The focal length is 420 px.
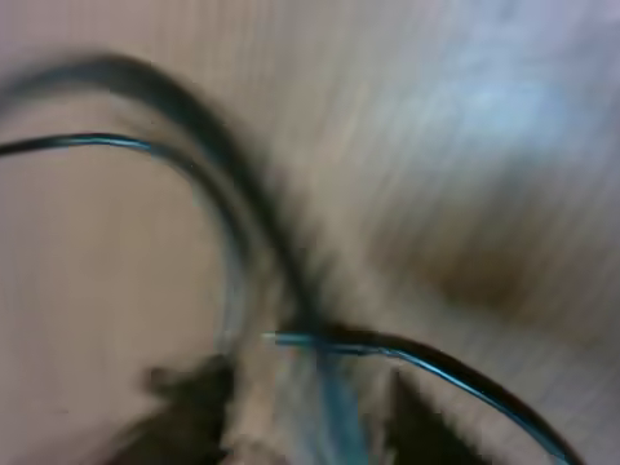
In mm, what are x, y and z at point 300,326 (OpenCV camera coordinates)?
(-4, 37, 166)

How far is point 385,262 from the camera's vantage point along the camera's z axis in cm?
13.4

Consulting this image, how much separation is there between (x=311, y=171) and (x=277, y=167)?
0.049 ft

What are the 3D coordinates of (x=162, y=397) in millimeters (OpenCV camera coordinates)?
(-91, 102, 259)

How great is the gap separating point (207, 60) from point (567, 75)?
4.53 inches

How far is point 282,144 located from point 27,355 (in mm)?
388

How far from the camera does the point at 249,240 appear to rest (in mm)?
168

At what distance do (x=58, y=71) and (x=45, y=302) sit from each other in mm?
194

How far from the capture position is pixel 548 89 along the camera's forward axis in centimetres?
9.4

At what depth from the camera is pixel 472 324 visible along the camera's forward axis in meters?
0.123

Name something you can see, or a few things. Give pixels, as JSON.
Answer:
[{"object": "cable", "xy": [226, 194]}]

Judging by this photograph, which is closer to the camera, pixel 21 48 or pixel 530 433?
pixel 530 433

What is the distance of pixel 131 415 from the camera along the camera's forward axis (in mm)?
296

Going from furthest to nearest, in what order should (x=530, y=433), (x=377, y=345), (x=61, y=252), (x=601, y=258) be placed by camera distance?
(x=61, y=252)
(x=377, y=345)
(x=530, y=433)
(x=601, y=258)

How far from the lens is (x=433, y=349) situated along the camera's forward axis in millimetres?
133

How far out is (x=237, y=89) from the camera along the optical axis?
0.147 m

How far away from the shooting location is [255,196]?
159 mm

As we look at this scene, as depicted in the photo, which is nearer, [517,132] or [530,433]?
[517,132]
